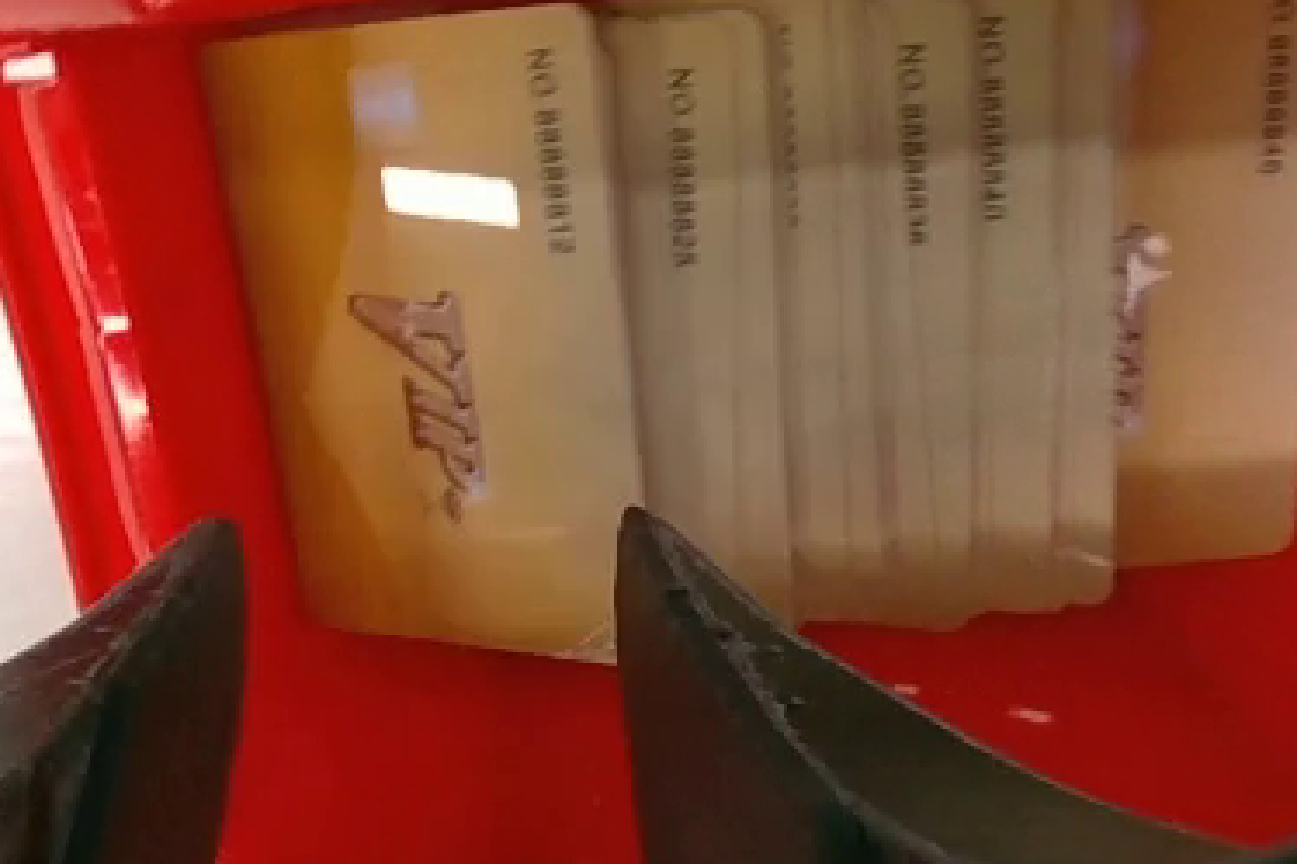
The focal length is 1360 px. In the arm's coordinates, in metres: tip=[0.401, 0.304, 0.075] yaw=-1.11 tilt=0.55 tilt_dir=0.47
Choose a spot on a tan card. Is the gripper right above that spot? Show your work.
Tan card: pixel (1222, 185)
Where the gripper would land: (435, 433)
Error right in the image ≈ 0.099 m
Error up in the image ≈ 0.036 m
Image right, in the arm's axes = (cos(yaw), sin(yaw)) = (cos(-1.11), sin(-1.11)) = (0.445, -0.896)
Image up, in the arm's axes = (-sin(yaw), cos(yaw)) = (0.896, 0.445)
Move = error right × image right + error up × image up = 0.099 × (0.445, -0.896) + 0.036 × (0.896, 0.445) = (0.076, -0.073) m
Target = tip + move = (0.401, 0.304) + (0.076, -0.073) = (0.477, 0.231) m
Distance to move = √(0.076² + (-0.073)²) = 0.105 m
Lined up (within 0.02 m)? 0.105 ≥ 0.02, so no
